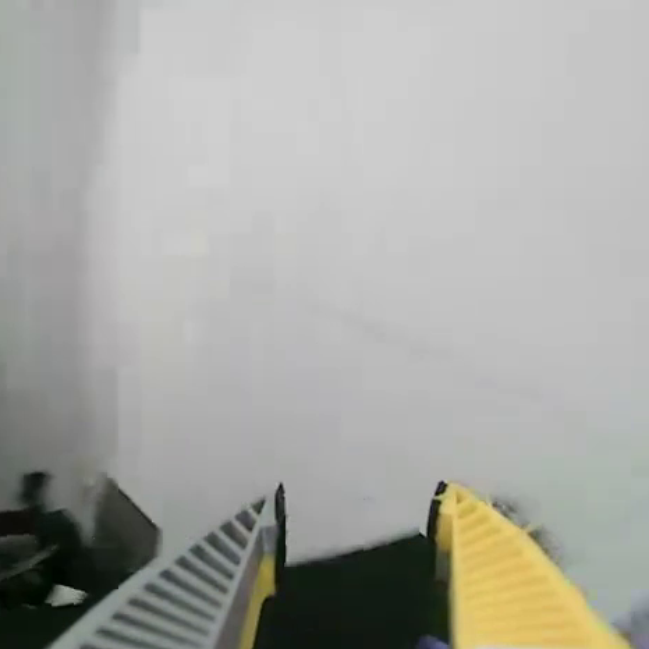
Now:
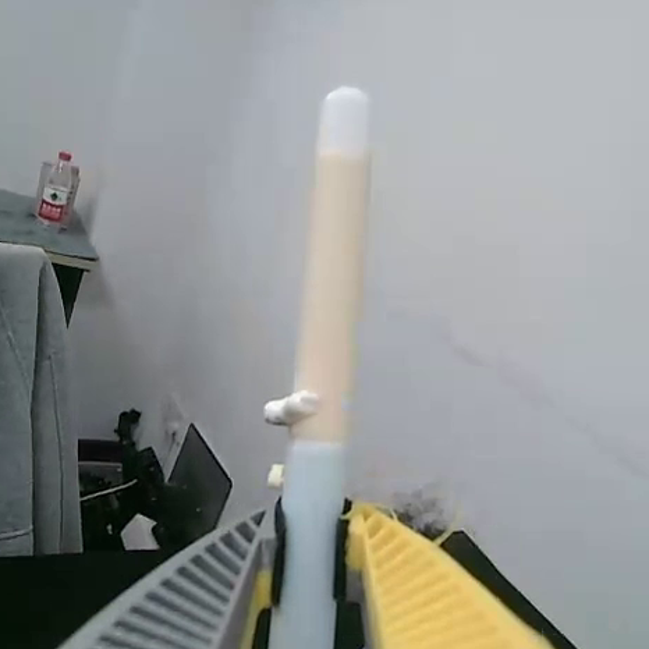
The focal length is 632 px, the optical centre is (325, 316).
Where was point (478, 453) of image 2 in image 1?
[418, 434]
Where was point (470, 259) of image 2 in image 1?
[375, 236]
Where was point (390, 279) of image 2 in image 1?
[296, 273]
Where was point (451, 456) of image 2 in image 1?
[391, 444]
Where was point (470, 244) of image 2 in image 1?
[372, 221]
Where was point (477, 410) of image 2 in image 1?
[409, 390]
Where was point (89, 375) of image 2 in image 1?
out of view
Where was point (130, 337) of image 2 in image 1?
[21, 393]
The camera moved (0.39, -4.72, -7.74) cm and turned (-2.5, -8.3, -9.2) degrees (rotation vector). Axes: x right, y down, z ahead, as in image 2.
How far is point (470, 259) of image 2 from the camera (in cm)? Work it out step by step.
Same point in image 1: (375, 236)
Lens distortion: small
Without the rotation = (375, 236) rotated by (2.5, 8.3, 9.2) degrees = (484, 222)
Disparity in y = 222 − 259 = -37 px
Pixels from centre = 222 − 316 = -94 px
Depth = (focal length × move down − pixels from centre × move ahead) ÷ disparity = (632 × (-4.72) − (-94) × (-7.74)) ÷ (-37) = (-2983.04 − 727.56) ÷ (-37) = -3710.6 ÷ (-37) = 100.3 cm
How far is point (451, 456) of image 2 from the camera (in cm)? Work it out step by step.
Same point in image 1: (391, 444)
Lens distortion: small
Without the rotation = (391, 444) rotated by (2.5, 8.3, 9.2) degrees = (465, 435)
Disparity in y = 435 − 456 = -21 px
Pixels from centre = 435 − 316 = 119 px
Depth = (focal length × move down − pixels from centre × move ahead) ÷ disparity = (632 × (-4.72) − 119 × (-7.74)) ÷ (-21) = (-2983.04 − (-921.06)) ÷ (-21) = -2061.98 ÷ (-21) = 98.2 cm
